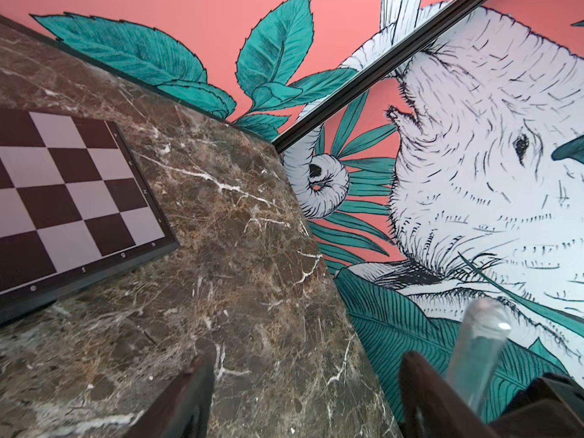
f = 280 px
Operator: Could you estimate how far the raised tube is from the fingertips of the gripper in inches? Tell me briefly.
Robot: 2.2 inches.
